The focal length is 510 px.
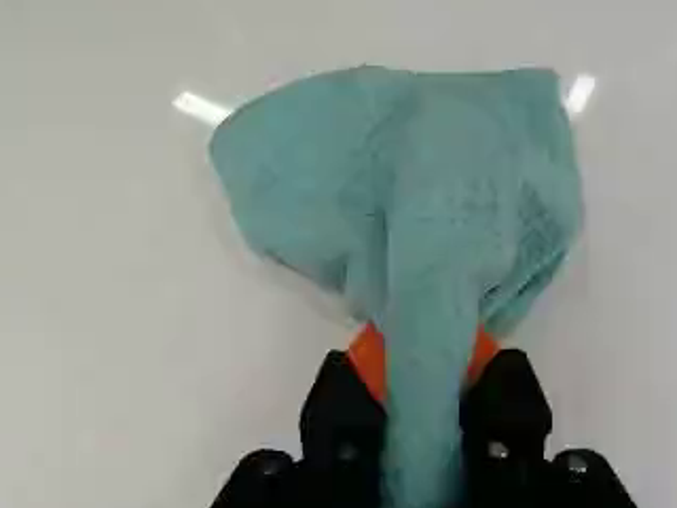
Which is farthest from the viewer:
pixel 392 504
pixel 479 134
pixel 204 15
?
pixel 204 15

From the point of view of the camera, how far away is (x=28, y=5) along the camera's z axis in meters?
0.316

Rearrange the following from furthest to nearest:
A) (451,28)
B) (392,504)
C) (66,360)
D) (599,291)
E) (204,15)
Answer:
(204,15), (451,28), (66,360), (599,291), (392,504)

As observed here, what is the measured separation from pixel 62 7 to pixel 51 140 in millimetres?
92

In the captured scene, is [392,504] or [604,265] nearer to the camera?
[392,504]

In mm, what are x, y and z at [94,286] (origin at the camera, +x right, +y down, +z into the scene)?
(-106, 15, 242)

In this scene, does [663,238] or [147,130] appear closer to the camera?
[663,238]

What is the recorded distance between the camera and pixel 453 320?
133 millimetres

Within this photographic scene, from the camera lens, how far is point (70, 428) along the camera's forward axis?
0.219 meters

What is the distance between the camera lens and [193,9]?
299mm

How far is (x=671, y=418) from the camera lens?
0.183 meters

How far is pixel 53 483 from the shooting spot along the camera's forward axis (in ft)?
0.694

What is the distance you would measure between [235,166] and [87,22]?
16.1 centimetres

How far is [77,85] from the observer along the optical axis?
28.8cm

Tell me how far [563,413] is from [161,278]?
0.181 meters

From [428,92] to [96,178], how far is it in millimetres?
168

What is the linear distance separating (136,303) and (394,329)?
5.63 inches

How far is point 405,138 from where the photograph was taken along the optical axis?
0.582ft

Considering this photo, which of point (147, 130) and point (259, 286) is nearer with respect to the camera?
point (259, 286)

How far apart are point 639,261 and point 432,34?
0.161m

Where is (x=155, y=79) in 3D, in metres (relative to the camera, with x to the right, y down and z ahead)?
(-0.094, -0.092, 0.283)

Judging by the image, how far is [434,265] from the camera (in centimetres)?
14.0

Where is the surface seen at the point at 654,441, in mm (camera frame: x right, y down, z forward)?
(123, 74, 181)
